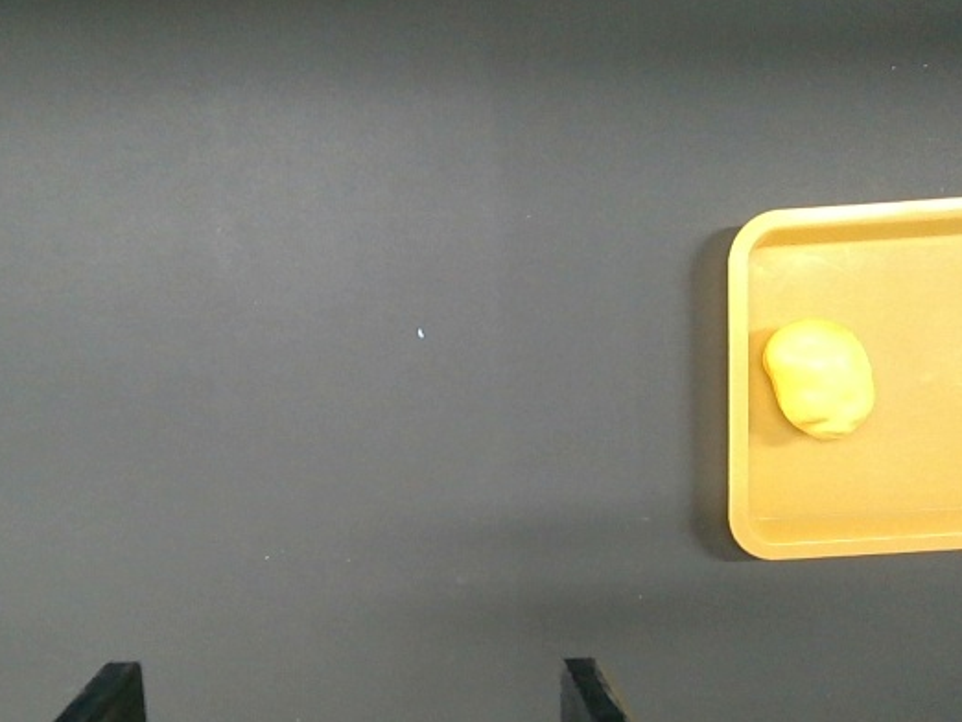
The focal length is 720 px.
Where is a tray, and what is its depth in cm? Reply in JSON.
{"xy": [892, 271], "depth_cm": 54.4}
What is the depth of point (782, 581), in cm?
58.5
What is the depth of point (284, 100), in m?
0.541
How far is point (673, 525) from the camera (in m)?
0.581
